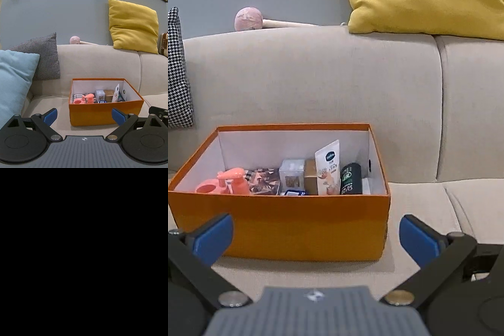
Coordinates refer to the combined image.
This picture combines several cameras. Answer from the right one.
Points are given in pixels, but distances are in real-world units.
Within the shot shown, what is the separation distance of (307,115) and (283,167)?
115 millimetres

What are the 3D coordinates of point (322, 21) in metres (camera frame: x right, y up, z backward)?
(-0.028, 0.350, -0.626)

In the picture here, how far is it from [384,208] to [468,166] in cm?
33.0

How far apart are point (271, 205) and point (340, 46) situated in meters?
0.352

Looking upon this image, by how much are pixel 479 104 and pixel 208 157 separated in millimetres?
526

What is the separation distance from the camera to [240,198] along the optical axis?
1.034 feet

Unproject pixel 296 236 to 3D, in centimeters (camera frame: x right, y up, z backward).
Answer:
(-4.8, -8.4, -34.4)

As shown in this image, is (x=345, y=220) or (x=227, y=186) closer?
(x=345, y=220)

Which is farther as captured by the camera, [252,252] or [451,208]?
[451,208]

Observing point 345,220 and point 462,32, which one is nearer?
point 345,220

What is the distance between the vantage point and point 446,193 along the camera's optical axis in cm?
51.0

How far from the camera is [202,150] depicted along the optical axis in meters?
0.436

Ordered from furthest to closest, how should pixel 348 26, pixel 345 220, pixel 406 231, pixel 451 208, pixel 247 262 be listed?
pixel 348 26 > pixel 451 208 > pixel 247 262 > pixel 345 220 > pixel 406 231

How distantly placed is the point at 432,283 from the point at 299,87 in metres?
0.506

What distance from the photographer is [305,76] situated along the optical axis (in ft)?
1.724

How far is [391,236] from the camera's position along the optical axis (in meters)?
0.426

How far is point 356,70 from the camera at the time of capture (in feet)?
1.711

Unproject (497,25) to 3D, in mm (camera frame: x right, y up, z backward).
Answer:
(367, 307, -508)

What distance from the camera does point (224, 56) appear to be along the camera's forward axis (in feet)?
1.716

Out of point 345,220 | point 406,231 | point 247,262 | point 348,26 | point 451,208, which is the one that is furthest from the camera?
point 348,26

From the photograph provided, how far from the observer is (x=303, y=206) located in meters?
0.317

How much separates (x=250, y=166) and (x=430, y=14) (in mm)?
466

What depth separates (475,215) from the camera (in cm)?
44.6
